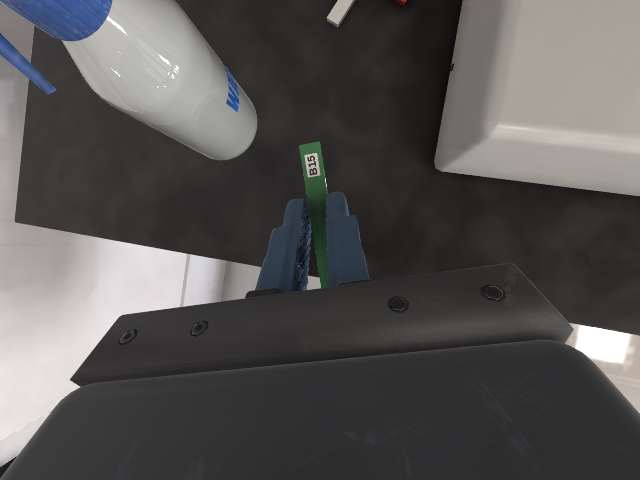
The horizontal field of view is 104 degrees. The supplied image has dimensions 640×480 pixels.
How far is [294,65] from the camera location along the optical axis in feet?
0.819

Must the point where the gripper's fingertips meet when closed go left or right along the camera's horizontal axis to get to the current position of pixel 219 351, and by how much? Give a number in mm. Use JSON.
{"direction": "left", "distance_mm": 22}

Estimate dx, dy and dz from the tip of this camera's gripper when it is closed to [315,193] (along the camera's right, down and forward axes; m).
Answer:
(-0.002, -0.011, 0.005)

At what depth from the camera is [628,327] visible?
8.71 inches

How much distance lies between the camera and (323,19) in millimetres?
245

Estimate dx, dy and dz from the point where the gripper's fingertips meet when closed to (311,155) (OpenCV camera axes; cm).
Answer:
(-0.4, -3.4, 0.4)

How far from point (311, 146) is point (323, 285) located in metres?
0.087

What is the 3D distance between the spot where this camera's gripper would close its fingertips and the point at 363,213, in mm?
104

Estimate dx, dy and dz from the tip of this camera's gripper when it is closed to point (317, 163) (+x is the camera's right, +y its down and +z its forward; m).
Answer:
(-0.001, -0.029, 0.004)

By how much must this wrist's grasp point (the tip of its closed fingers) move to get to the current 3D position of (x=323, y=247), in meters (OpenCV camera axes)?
(0.003, 0.023, 0.005)

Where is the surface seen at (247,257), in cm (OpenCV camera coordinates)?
(-7.5, 1.8, 26.1)

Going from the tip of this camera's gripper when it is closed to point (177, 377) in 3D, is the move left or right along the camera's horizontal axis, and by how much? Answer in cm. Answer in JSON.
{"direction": "left", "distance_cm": 3.1}

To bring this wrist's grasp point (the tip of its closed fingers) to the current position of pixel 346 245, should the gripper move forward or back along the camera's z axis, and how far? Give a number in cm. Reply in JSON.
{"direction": "back", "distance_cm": 5.1}

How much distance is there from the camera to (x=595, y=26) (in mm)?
130

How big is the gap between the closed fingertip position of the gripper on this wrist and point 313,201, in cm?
0.8

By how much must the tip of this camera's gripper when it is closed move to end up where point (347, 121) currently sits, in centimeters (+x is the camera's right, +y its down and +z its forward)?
(2.8, -9.7, 9.3)

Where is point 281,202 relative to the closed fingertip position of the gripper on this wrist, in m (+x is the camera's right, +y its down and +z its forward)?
(-0.038, -0.020, 0.103)

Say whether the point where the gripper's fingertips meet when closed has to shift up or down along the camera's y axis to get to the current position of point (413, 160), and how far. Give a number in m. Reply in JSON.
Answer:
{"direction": "up", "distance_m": 0.057}
